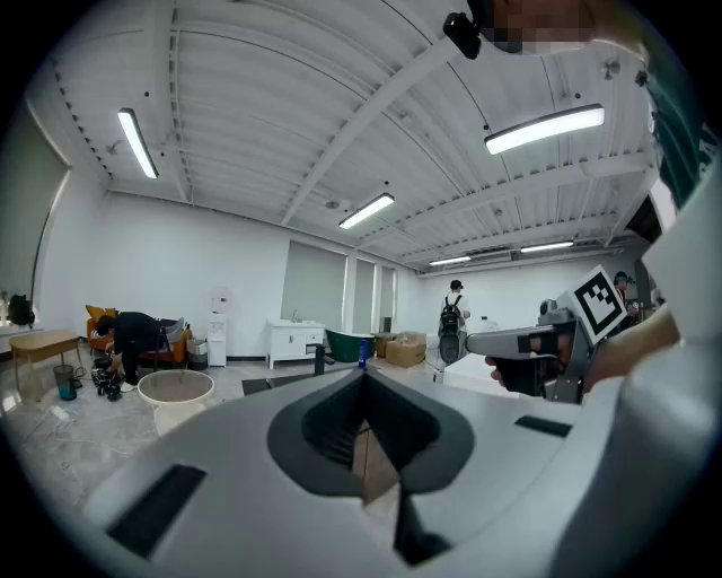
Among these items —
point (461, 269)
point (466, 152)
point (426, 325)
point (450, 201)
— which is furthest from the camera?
point (426, 325)

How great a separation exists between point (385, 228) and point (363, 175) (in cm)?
147.0

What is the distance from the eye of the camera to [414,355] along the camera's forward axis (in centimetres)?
318.9

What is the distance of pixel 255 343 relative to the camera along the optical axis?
2.657 m

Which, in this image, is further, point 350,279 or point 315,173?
point 350,279

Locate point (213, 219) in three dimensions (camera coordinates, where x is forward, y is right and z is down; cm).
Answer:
(227.1, -255.8, -119.4)

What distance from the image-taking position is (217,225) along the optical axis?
2314 mm

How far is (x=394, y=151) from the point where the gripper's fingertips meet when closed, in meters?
2.091

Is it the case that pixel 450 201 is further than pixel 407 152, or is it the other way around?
pixel 450 201

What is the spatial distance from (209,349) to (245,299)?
1.005m

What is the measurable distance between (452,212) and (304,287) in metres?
2.984

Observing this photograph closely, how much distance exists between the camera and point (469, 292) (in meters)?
4.458

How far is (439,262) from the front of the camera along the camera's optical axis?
4351mm

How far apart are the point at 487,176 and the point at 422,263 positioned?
3648 mm

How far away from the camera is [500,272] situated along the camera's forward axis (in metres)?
3.868

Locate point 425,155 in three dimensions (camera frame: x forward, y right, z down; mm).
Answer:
(1494, 688, -1438)

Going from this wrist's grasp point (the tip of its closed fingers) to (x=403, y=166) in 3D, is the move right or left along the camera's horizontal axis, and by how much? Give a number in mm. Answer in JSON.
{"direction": "right", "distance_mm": 473}

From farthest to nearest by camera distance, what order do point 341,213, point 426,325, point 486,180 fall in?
point 426,325 → point 341,213 → point 486,180

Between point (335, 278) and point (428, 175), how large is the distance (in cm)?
277.8

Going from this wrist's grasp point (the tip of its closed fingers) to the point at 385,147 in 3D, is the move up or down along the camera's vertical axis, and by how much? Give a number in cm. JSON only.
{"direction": "up", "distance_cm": 152.3}

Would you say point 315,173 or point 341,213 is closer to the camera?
point 315,173

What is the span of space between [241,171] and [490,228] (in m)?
4.271

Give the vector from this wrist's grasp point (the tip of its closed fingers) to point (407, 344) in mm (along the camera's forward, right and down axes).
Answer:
(3143, 911, 1077)

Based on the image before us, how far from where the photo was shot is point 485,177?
1.618 metres

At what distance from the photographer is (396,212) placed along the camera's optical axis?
273.0cm

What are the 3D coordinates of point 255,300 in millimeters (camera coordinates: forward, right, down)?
(2722, -1880, 218)

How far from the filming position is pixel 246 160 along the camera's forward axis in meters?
1.546
